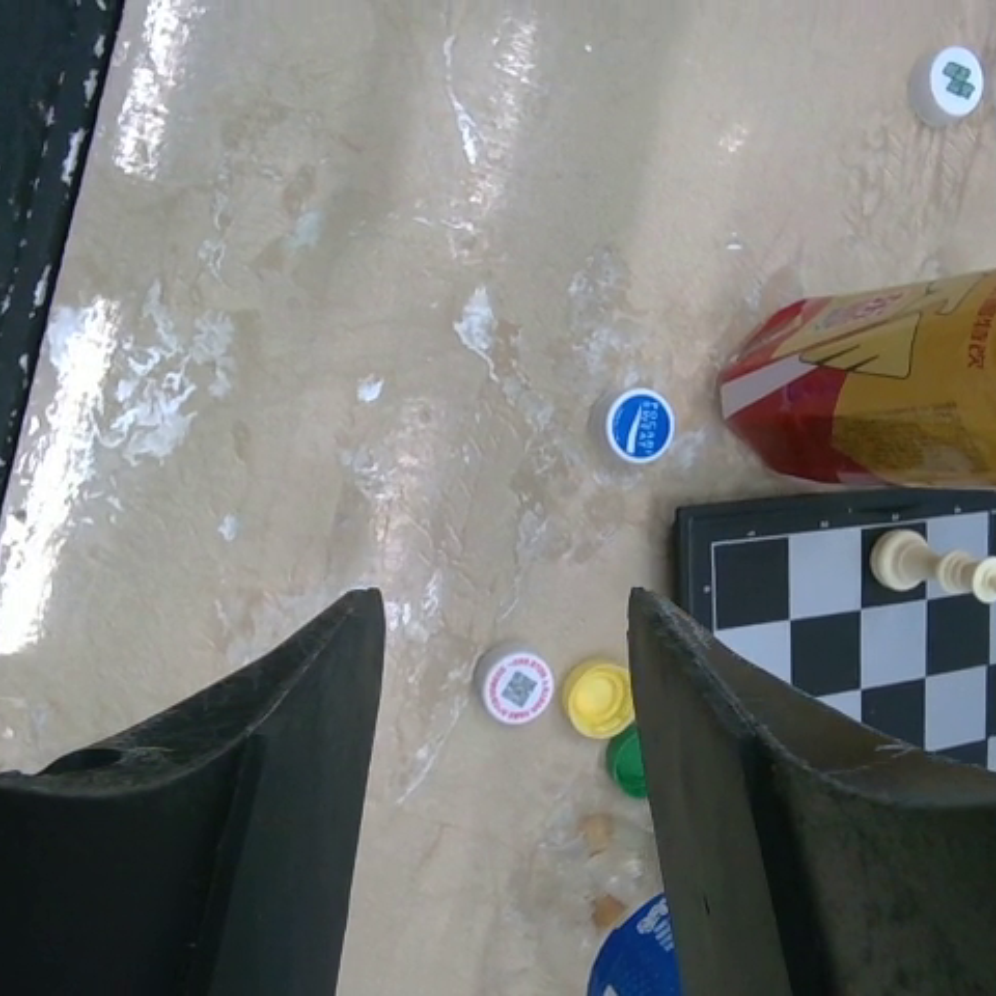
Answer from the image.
Q1. In the wrist camera image, does the yellow cap located at x=600, y=706 need to be moved right or left to be at the white cap located at x=945, y=77?
A1. Right.

Q2. Does the yellow cap located at x=600, y=706 need to move down or up in the image so that it reaches the white cap located at x=945, y=77?
A2. Up.

Q3. Considering only width, is the white cap located at x=945, y=77 too wide to pass between fingers opened to 6 cm?
A3. No.

